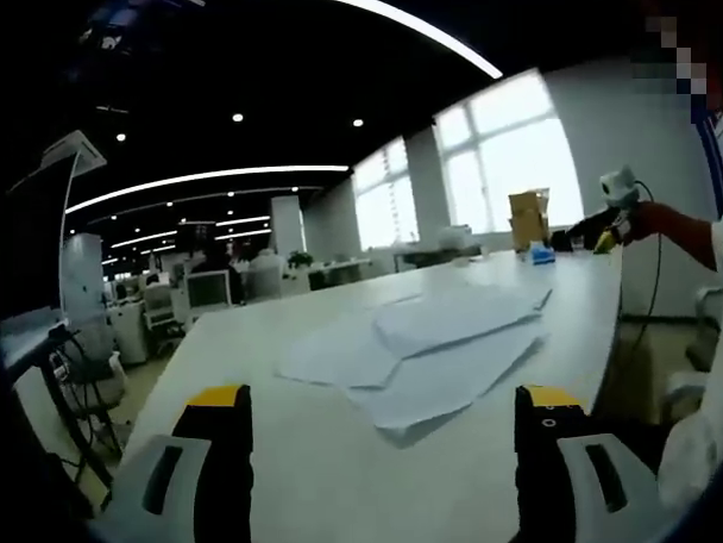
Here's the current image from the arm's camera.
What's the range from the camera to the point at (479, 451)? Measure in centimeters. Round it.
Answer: 14 cm
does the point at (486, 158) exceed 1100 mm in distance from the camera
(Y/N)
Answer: Y
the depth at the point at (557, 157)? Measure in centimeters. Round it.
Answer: 173 cm
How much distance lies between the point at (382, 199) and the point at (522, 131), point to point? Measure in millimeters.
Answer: 2705 mm
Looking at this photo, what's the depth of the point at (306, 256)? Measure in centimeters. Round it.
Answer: 381 cm
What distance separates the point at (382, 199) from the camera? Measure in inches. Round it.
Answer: 170 in
